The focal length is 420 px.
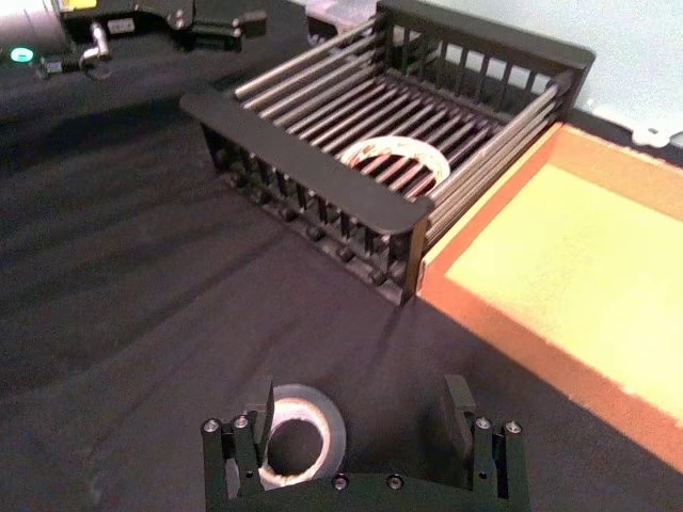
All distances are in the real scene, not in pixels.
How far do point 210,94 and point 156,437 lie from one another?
0.801 ft

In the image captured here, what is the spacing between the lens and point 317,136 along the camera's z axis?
421 mm

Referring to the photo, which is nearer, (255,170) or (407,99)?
(255,170)

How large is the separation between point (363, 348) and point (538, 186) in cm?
21.8

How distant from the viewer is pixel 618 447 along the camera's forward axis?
23.1 cm

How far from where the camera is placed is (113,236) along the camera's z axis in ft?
1.157

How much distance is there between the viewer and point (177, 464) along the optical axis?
236mm

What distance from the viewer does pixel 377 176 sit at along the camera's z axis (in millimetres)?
381

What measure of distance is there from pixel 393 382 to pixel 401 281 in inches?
2.55

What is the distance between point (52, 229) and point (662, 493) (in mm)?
466

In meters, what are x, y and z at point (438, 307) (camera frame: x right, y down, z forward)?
(0.065, 0.032, 0.292)

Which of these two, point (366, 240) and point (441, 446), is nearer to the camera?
point (441, 446)

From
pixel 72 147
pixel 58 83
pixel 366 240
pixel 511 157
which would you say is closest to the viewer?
pixel 366 240

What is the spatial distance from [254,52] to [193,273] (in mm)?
369

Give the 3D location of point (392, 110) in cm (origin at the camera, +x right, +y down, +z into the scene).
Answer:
(5.0, -15.7, 43.3)

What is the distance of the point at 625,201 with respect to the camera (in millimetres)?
349

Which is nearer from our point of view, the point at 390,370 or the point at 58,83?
the point at 390,370

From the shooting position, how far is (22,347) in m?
0.289

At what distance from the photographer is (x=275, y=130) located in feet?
0.941

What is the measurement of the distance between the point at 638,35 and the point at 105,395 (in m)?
0.513

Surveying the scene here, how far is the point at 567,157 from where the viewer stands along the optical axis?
1.207ft

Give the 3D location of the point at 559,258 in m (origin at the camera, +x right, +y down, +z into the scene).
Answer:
(0.162, -0.003, 0.314)

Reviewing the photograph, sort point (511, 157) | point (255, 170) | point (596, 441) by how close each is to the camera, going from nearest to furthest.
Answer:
point (596, 441) → point (511, 157) → point (255, 170)
